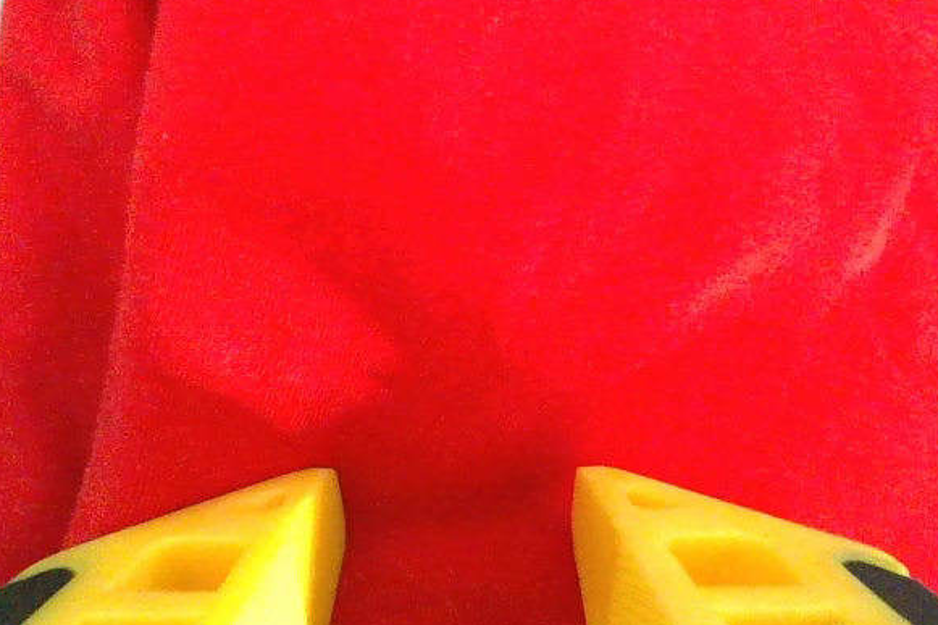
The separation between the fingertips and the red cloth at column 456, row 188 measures 2 in.
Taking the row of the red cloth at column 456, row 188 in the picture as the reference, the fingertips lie below it.
